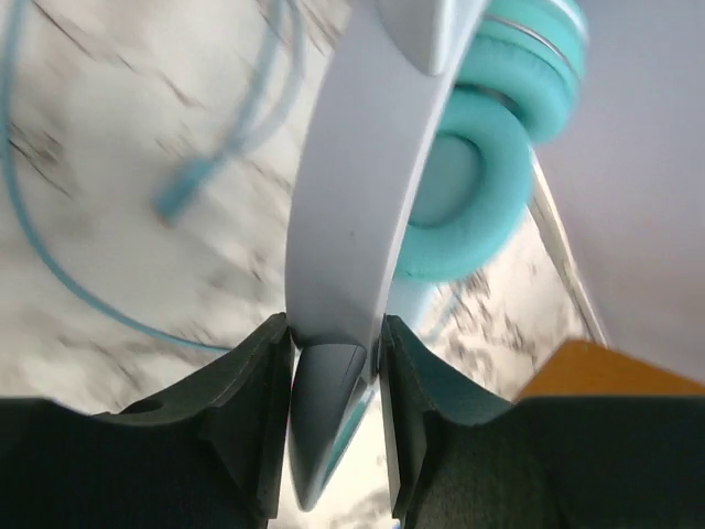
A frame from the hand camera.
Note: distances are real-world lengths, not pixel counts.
Straight-line distance, the spot at <595, 363> to the spot at <277, 472>: 40.9 cm.
Straight-line distance, the spot at <166, 391> to the spot at <408, 507>: 5.2 cm.
Straight-line distance, the spot at <226, 368> to the spot at <115, 72>: 11.3 cm.
Subtracting the depth of the spot at <226, 368> from that of the spot at <587, 269> gives 34.2 cm.
In this image, the depth of the spot at <115, 72> is roughly 14.3 cm.
In the comparison between the spot at <166, 391> and the spot at <277, 472>, the closer to the camera is the spot at <166, 391>.
